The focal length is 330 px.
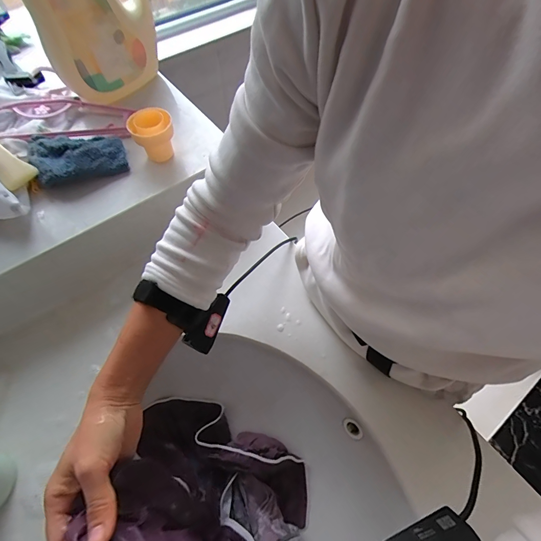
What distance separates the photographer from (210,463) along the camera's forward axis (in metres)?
0.470

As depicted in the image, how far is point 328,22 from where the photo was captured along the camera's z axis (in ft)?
0.546

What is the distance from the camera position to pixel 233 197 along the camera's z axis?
0.998 feet

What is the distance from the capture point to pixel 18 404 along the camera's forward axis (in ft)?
1.317

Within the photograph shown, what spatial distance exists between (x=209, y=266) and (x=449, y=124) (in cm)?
24.5

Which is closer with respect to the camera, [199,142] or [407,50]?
[407,50]

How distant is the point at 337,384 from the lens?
42.6cm

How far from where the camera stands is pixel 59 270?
0.439 meters

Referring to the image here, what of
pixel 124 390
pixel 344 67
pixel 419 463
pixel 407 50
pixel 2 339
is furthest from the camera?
pixel 2 339

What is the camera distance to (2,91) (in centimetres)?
54.7

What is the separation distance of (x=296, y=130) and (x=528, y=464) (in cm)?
140.0

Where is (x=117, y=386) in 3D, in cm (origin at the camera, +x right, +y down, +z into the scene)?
(-14.4, 11.0, 31.0)

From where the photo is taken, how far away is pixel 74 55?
1.552ft

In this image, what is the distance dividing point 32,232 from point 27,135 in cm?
17.7

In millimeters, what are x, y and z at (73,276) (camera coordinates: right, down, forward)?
(-275, 9, 460)

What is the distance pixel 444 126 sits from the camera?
0.513ft

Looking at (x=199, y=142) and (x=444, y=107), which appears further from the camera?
(x=199, y=142)

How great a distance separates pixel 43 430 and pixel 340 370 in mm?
369

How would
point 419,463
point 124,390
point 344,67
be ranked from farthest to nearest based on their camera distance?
point 419,463 → point 124,390 → point 344,67

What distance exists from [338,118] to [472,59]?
7.3 centimetres

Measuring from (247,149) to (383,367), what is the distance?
29.9 cm

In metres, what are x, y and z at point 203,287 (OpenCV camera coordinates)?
(-0.069, 0.017, 0.340)

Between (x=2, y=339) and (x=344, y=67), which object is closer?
(x=344, y=67)
